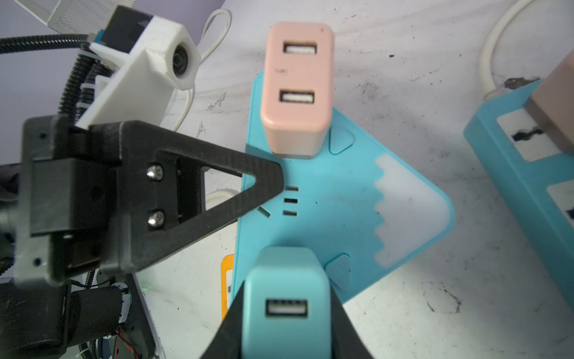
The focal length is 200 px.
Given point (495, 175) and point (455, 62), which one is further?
point (455, 62)

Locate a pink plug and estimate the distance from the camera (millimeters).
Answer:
[297,87], 74 millimeters

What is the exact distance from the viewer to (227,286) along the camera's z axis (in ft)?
0.676

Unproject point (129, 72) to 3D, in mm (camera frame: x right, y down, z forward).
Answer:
(-90, -55, 118)

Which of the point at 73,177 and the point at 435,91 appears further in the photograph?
the point at 435,91

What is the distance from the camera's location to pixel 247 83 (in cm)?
33.2

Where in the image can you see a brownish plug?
(555, 115)

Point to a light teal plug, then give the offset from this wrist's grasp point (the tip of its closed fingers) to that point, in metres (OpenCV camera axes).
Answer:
[286,304], offset (0.002, -0.014, -0.034)

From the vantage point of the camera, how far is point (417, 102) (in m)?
0.199

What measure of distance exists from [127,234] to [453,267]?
213mm

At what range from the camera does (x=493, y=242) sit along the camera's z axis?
14.8 cm

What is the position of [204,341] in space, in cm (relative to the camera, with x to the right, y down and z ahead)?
(-9.2, 18.4, 23.6)

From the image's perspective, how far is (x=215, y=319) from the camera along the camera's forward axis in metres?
0.237

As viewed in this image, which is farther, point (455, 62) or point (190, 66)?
point (455, 62)

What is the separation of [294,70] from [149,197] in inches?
3.29

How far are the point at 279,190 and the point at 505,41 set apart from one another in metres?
0.242

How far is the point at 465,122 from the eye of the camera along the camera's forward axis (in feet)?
0.576

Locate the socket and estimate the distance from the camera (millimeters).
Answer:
(325, 201), 111 millimeters

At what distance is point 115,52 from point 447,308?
10.85 inches

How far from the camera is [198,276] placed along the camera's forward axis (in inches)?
10.53

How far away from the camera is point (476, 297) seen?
0.473ft
